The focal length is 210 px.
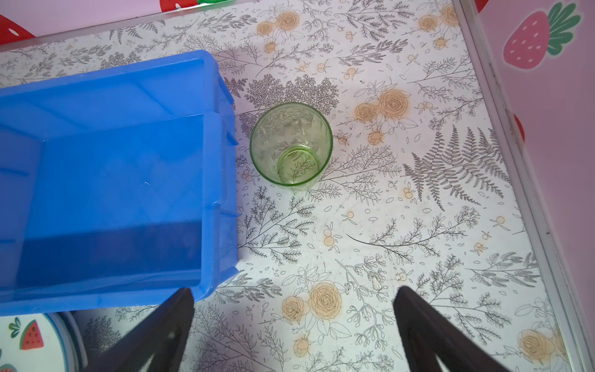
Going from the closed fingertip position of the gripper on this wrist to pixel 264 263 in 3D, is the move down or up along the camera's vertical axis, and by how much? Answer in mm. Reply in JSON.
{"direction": "down", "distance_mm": 49}

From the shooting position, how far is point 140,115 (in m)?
0.32

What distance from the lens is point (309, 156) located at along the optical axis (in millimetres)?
296

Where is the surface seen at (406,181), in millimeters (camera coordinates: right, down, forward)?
(148, 0, 275)

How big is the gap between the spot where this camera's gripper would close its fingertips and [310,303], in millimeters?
187

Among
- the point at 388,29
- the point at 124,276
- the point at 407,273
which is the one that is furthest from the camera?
the point at 388,29

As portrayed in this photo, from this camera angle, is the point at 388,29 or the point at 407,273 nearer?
the point at 407,273

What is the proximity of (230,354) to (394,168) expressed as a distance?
0.30 meters

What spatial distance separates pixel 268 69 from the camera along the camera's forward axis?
0.34 meters

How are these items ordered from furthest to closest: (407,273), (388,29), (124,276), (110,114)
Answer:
1. (388,29)
2. (110,114)
3. (124,276)
4. (407,273)

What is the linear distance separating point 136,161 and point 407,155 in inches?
15.67

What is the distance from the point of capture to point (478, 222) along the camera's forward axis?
25.5 cm

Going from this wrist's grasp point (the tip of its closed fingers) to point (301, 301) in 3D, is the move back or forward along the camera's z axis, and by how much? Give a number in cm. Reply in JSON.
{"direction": "forward", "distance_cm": 16.4}

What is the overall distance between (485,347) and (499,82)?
1.156 ft

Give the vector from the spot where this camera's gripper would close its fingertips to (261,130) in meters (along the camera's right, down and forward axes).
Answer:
(-0.034, -0.102, 0.131)

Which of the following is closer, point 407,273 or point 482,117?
point 407,273

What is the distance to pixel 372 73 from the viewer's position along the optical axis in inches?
12.39

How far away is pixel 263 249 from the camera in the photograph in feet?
0.91

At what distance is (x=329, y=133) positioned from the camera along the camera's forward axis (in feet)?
0.67

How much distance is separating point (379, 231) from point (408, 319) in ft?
0.63

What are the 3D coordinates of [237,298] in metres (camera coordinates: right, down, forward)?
(-0.072, 0.140, 0.267)

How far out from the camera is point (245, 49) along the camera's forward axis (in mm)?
352

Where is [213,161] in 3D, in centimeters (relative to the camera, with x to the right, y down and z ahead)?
(-7.9, -1.8, 20.5)

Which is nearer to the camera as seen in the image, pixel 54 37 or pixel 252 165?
pixel 252 165

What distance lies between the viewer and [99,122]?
0.32 meters

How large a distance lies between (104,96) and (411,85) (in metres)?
0.42

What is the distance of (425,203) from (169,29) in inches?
19.74
